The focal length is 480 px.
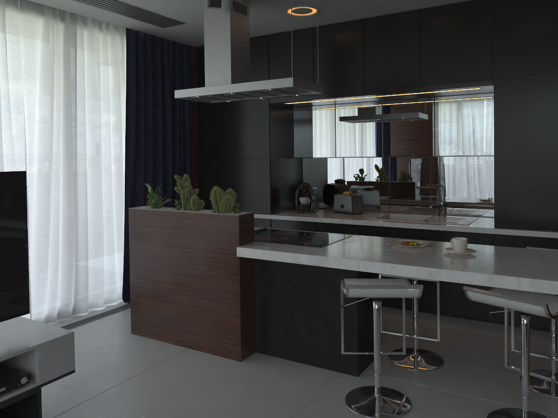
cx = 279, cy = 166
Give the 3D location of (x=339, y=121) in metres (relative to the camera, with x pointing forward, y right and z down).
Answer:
(4.91, 0.61, -0.45)

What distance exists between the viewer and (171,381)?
2885 millimetres

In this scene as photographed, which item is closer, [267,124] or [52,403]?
[52,403]

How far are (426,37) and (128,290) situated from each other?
11.5ft

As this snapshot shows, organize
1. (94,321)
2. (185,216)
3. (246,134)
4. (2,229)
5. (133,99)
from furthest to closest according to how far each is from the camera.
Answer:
(246,134) > (133,99) > (94,321) > (185,216) > (2,229)

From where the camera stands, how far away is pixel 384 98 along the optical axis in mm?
4468

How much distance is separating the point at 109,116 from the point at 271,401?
288 cm

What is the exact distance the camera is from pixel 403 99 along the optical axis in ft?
15.0

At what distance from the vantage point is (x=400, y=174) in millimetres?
4793

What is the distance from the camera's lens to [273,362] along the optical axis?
314 cm

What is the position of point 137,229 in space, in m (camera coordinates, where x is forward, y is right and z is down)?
(3.62, -1.07, 0.48)

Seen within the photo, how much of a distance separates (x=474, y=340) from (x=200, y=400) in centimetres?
199

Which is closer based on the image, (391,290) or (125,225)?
(391,290)

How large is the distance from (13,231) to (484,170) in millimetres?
3783

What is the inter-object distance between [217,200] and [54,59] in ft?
6.37

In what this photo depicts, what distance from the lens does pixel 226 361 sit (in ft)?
10.4

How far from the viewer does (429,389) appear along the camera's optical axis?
108 inches

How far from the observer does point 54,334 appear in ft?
7.55

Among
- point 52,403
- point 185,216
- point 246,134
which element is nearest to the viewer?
point 52,403

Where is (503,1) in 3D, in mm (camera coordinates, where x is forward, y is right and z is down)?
(3665, 1711, -1252)

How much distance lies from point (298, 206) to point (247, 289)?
178 cm

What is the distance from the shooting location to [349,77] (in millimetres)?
4331

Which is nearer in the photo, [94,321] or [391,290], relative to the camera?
[391,290]
